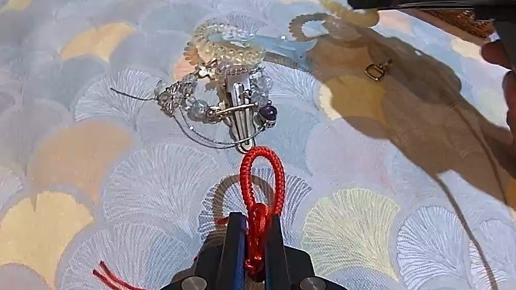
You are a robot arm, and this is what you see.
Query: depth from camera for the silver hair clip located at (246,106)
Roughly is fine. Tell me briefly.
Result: Roughly 18 cm.
